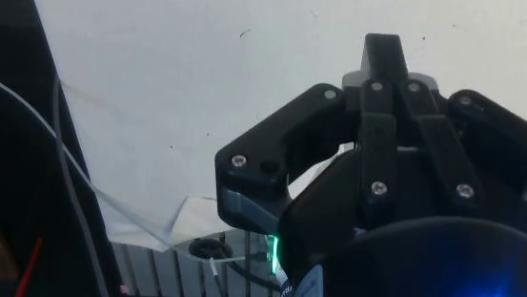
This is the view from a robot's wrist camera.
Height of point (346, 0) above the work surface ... 0.000 m
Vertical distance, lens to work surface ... 0.528 m
